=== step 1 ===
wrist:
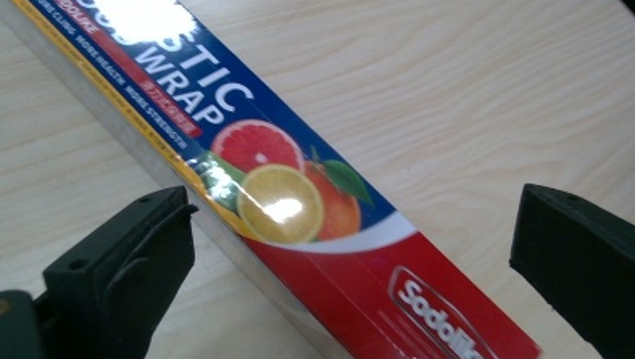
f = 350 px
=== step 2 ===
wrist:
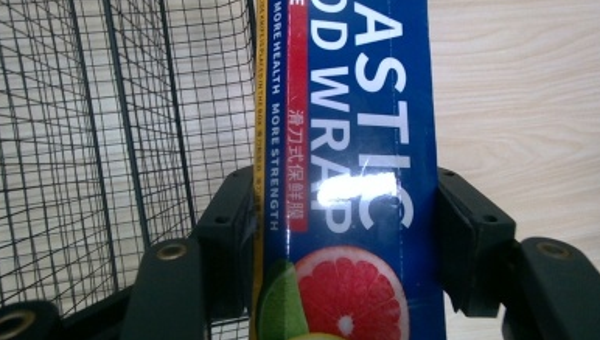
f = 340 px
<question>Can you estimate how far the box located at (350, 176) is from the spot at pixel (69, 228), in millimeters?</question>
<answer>Best guess: 319mm.</answer>
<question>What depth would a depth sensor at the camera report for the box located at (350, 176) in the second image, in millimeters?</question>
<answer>Depth: 83mm.</answer>
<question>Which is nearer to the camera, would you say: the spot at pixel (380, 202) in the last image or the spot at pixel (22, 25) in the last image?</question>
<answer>The spot at pixel (380, 202) in the last image is nearer the lens.</answer>
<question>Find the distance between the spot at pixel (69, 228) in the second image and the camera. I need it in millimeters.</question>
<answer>That's 307mm.</answer>
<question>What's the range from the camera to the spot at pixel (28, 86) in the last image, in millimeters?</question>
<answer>That's 297mm.</answer>
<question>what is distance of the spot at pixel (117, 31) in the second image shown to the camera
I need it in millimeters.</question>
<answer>The camera is 303mm from the spot at pixel (117, 31) in the second image shown.</answer>
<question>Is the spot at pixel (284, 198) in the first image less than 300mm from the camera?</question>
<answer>Yep.</answer>
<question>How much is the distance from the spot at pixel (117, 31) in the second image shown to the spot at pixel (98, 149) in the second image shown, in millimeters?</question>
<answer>Straight line: 107mm.</answer>
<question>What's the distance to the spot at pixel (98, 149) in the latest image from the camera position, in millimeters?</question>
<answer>Close to 306mm.</answer>
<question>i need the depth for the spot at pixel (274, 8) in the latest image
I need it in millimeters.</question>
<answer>About 89mm.</answer>
